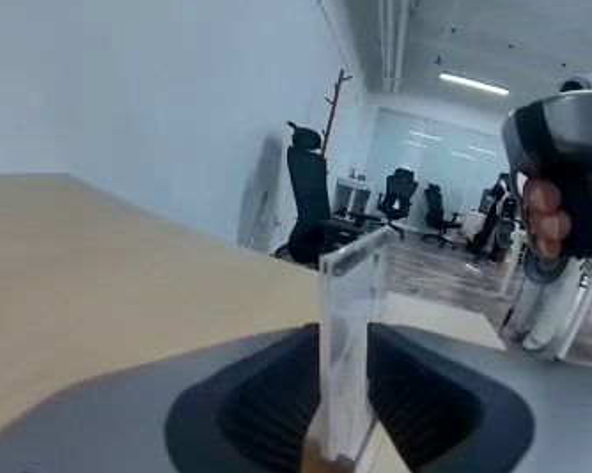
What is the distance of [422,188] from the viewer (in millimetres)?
3904

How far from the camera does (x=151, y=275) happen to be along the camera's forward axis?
0.986ft

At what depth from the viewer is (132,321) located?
8.73 inches

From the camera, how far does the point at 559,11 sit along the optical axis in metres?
1.450

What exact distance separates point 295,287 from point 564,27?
165.73 inches

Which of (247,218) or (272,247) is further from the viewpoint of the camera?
(272,247)

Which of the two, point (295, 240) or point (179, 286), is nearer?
point (179, 286)

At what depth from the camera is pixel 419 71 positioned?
3499mm

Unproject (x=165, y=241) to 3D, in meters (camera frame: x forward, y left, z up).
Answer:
(0.388, 0.192, -0.011)

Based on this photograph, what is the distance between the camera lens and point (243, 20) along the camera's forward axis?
901mm

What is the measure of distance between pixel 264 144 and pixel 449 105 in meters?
3.663

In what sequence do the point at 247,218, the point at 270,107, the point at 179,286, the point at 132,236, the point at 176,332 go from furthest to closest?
1. the point at 247,218
2. the point at 270,107
3. the point at 132,236
4. the point at 179,286
5. the point at 176,332

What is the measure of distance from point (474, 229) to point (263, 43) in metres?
3.901

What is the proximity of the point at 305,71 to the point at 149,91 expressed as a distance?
49.26 inches

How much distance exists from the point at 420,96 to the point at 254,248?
3720 millimetres

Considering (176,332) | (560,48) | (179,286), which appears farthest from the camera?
(560,48)

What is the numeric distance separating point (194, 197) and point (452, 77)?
3896 millimetres

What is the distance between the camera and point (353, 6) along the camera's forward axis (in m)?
1.893

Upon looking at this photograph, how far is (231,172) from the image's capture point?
4.222 ft

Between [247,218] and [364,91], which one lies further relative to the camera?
[364,91]

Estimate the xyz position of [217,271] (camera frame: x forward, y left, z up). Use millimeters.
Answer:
(340, 99, -45)

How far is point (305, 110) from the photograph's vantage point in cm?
186.0

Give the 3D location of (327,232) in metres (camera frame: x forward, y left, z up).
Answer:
(1.254, -0.144, 0.015)
